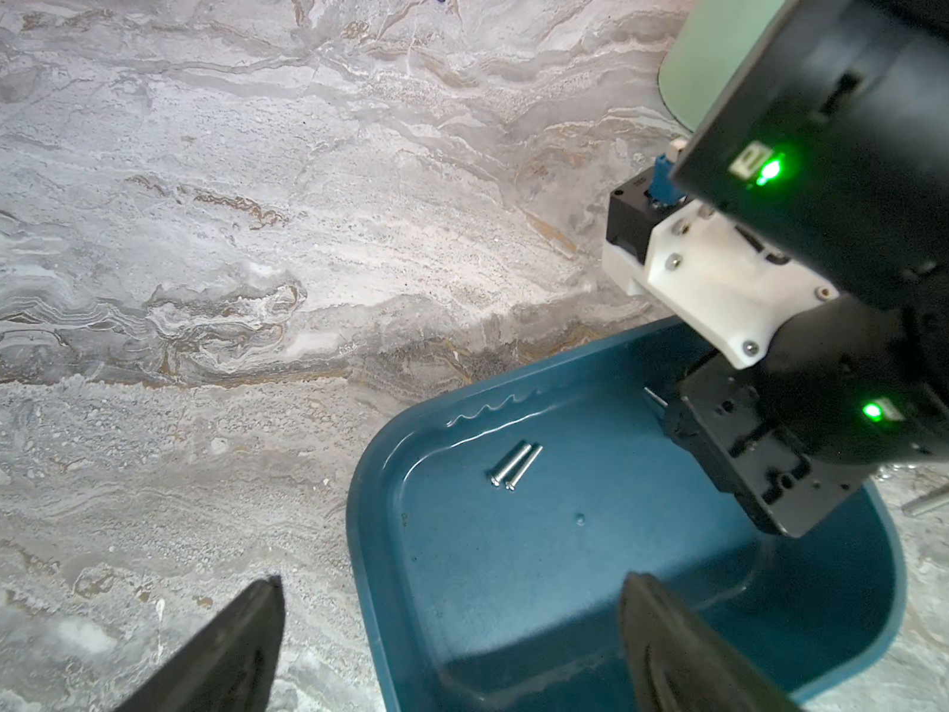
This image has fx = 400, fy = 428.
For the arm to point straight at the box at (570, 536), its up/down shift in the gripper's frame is 10.4 cm down.
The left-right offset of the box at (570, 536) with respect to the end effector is 7.1 cm to the right.
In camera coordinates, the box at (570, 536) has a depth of 23.7 cm.
